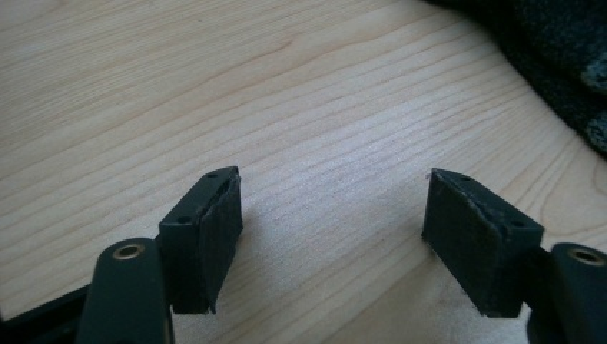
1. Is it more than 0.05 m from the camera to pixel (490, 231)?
Yep.
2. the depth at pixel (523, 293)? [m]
0.071 m.
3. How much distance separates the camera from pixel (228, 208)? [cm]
8.7 cm.
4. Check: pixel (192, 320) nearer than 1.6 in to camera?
Nope.
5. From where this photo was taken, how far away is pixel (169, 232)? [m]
0.065 m.
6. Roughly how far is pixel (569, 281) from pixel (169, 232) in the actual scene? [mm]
77 mm.
